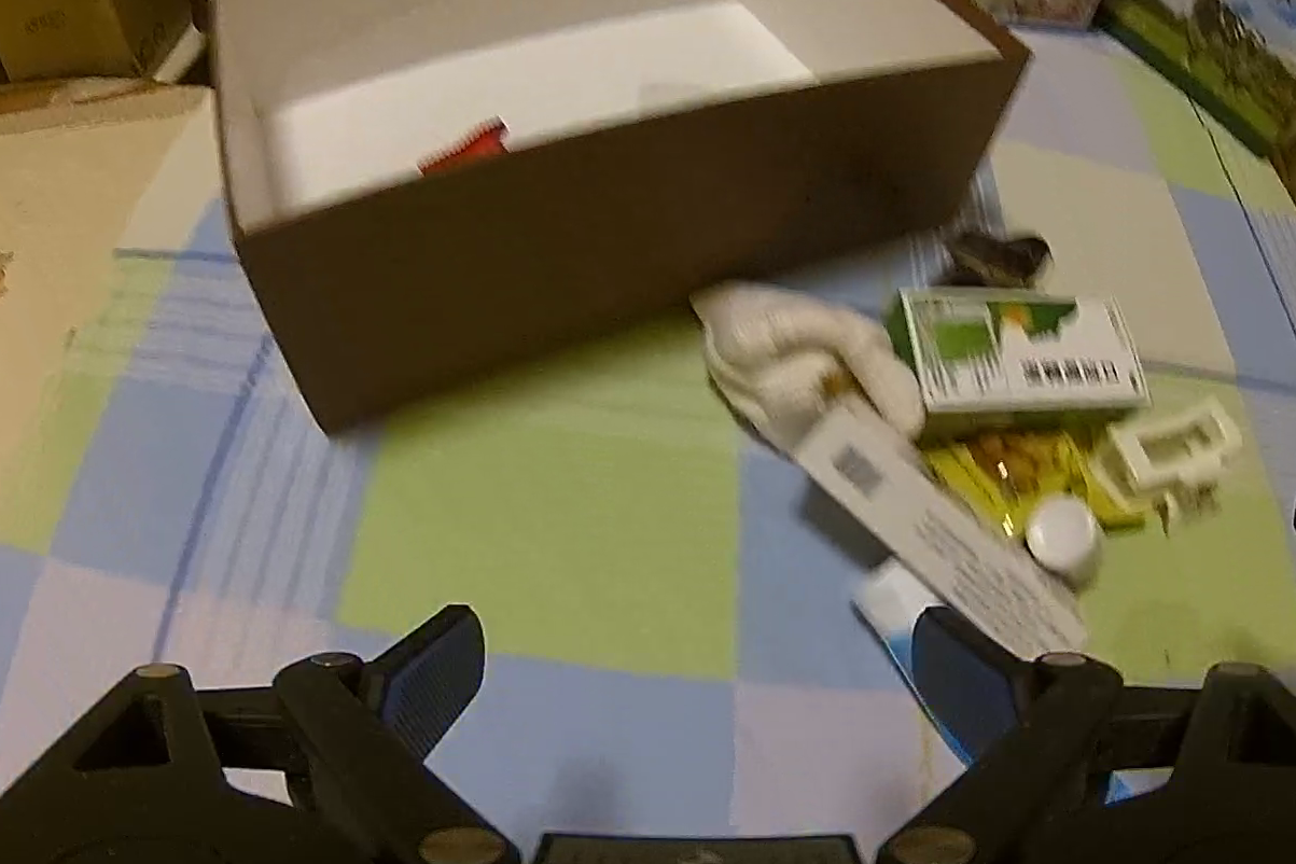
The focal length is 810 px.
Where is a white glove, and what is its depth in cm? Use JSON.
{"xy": [806, 364], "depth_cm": 30.5}
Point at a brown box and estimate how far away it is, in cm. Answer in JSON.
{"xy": [633, 277], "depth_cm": 33.1}
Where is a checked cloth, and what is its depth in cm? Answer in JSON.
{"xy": [546, 516], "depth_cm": 30.7}
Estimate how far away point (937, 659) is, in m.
0.13
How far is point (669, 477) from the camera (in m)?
0.32
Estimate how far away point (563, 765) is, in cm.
25.5
